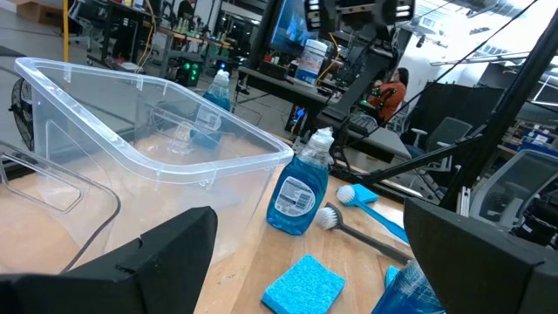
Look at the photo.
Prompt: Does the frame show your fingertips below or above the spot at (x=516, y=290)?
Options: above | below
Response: above

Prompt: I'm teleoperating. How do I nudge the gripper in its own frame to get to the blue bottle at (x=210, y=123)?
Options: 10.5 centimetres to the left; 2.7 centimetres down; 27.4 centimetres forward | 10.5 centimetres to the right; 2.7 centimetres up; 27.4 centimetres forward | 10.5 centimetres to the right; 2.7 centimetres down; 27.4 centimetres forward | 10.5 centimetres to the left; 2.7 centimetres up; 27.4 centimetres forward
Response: 10.5 centimetres to the left; 2.7 centimetres down; 27.4 centimetres forward

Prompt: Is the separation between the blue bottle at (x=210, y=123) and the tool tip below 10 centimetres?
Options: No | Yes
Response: No

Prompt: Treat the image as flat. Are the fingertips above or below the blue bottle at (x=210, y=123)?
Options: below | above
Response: below

